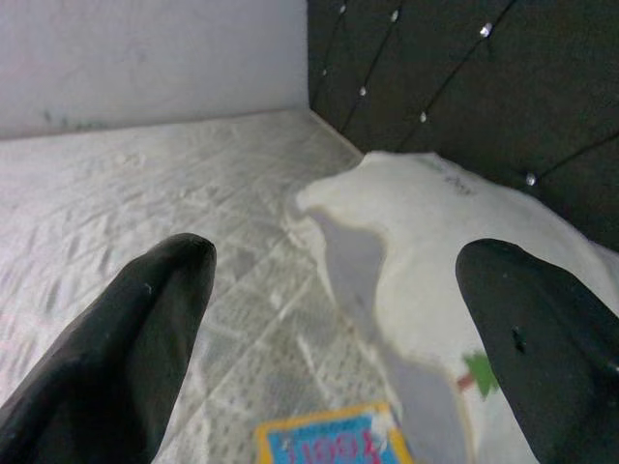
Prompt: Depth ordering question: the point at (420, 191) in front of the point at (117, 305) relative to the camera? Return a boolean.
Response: false

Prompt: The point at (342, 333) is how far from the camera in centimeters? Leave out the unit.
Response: 57.8

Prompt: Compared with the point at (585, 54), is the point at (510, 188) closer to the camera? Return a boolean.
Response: false

